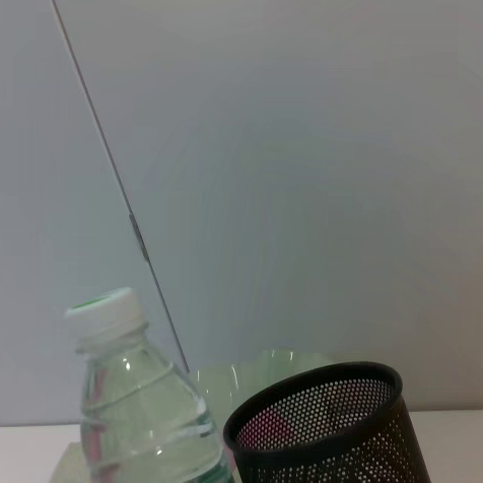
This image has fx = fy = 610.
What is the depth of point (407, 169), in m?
0.42
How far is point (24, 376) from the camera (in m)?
0.75
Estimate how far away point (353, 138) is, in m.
0.43
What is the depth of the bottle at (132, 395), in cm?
25.9
